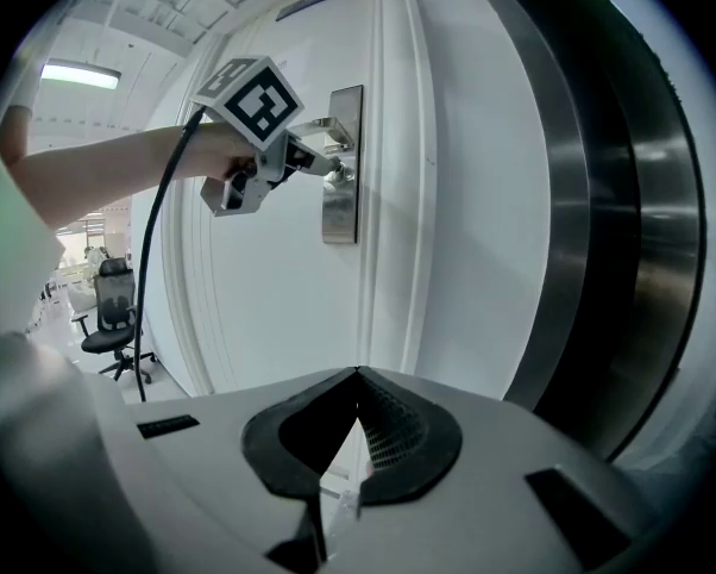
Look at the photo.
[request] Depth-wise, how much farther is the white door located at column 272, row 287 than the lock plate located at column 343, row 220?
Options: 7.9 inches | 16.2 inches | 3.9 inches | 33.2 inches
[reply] 3.9 inches
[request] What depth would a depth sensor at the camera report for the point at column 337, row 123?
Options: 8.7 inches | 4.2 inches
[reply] 8.7 inches
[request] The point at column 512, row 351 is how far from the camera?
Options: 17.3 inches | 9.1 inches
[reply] 9.1 inches
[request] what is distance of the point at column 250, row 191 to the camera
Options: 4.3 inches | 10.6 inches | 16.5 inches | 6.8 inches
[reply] 6.8 inches
